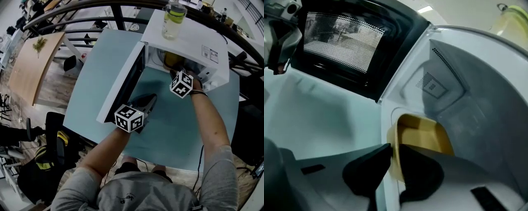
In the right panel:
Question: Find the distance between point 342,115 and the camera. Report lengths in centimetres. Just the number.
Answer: 17.0

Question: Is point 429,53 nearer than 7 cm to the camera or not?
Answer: No.

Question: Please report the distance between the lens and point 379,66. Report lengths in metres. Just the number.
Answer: 0.170

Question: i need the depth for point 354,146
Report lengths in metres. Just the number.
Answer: 0.145

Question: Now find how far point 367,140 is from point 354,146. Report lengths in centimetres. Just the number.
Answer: 3.4

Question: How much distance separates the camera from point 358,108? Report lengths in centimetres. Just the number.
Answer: 20.9

